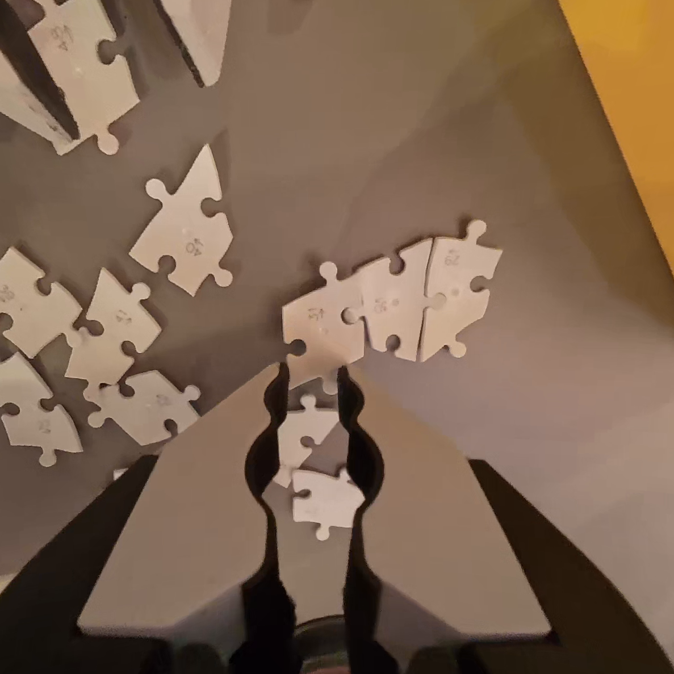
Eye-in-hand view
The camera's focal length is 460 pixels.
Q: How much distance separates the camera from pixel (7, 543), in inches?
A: That's 6.8 in.
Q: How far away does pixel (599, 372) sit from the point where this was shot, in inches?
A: Pixel (599, 372) sits about 7.0 in away.
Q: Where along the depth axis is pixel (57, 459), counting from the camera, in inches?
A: Depth: 6.5 in.
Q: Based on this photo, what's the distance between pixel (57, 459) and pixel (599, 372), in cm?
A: Estimated: 21.0 cm.
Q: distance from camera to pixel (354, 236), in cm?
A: 15.7 cm.
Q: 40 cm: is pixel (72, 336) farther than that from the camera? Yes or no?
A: No
